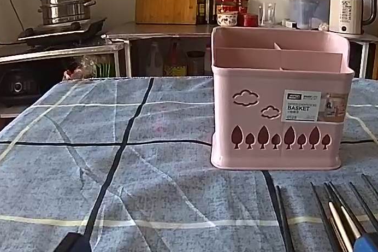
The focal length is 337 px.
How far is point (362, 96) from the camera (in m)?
0.604
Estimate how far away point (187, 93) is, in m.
0.585
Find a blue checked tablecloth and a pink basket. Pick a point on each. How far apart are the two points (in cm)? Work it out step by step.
Blue checked tablecloth: at (5, 180), depth ≈ 31.7 cm
Pink basket: at (279, 106), depth ≈ 33.3 cm
Gap across the image ≈ 30.7 cm
Depth gap = 33.3 - 31.7 = 1.6 cm
Distance = √(gap across the image² + depth gap²) = √(30.7² + 1.6²) = 30.7 cm
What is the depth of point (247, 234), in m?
0.261
